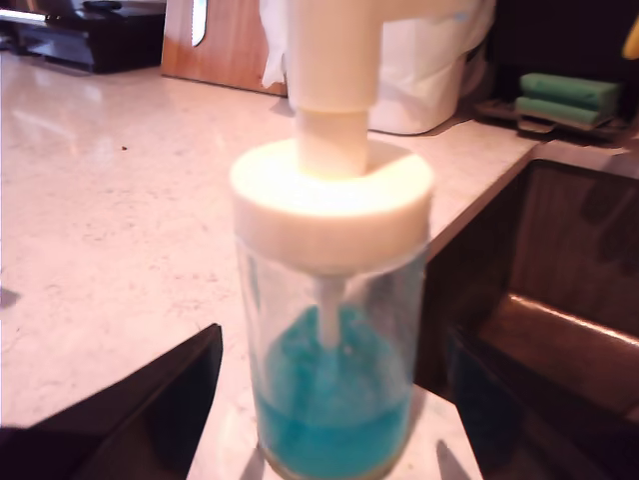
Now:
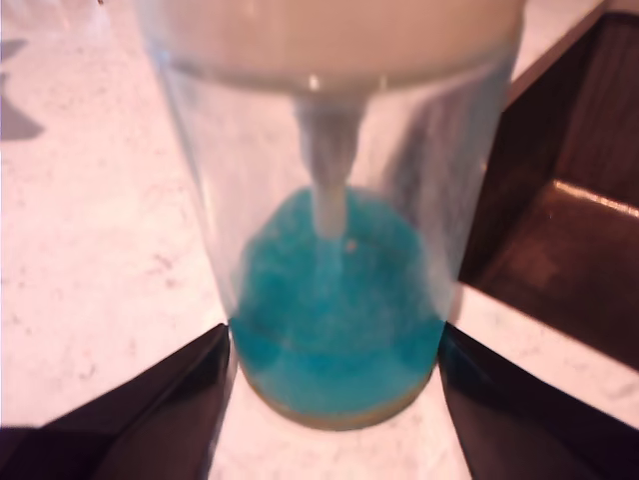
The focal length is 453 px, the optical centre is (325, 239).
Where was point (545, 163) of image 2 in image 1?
[499, 279]
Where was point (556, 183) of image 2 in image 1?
[512, 297]
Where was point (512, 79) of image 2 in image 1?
[453, 218]
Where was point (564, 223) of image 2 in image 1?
[521, 333]
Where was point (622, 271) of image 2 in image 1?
[576, 377]
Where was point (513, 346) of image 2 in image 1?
[446, 428]
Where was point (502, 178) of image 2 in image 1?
[458, 293]
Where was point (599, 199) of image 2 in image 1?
[550, 311]
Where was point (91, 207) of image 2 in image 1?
[119, 323]
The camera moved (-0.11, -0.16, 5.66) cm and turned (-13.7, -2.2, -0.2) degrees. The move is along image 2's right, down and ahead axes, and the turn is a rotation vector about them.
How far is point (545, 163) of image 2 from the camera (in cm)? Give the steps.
Match in image 1: (499, 279)
Lens distortion: small
Without the rotation = (499, 279) rotated by (13.7, 2.2, 0.2) degrees = (521, 170)
Shift in x = 521 - 545 = -24 px
Pixels from centre = 521 - 325 = 196 px
Depth = (focal length * move right - pixels from centre * move ahead) / shift = (453 * (-0.11) - 196 * 5.66) / (-24) = (-49.83 - 1109.36) / (-24) = -1159.19 / (-24) = 48.3 cm
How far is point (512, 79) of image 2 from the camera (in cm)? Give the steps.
Match in image 1: (453, 218)
Lens distortion: small
Without the rotation = (453, 218) rotated by (13.7, 2.2, 0.2) degrees = (478, 106)
Shift in x = 478 - 512 = -34 px
Pixels from centre = 478 - 325 = 153 px
Depth = (focal length * move right - pixels from centre * move ahead) / shift = (453 * (-0.11) - 153 * 5.66) / (-34) = (-49.83 - 865.98) / (-34) = -915.81 / (-34) = 26.9 cm
